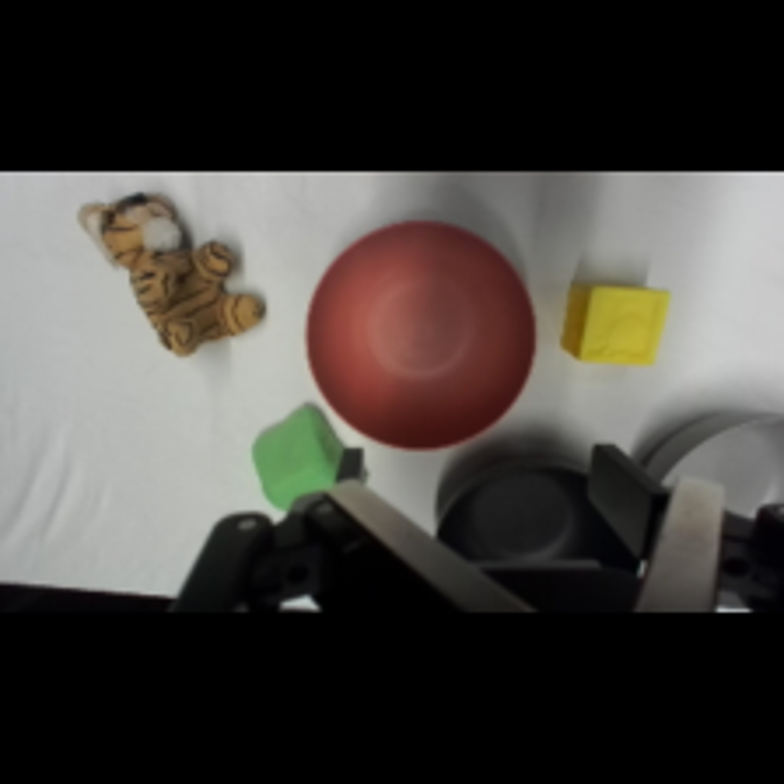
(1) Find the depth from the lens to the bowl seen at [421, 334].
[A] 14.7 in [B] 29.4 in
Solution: [A] 14.7 in
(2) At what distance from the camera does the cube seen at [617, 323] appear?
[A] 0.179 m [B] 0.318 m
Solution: [B] 0.318 m
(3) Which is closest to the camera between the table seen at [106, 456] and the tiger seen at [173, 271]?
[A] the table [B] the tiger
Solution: [B] the tiger
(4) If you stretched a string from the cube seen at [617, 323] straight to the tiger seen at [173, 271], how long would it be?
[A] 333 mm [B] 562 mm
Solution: [A] 333 mm
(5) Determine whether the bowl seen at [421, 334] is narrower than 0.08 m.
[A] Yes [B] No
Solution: [B] No
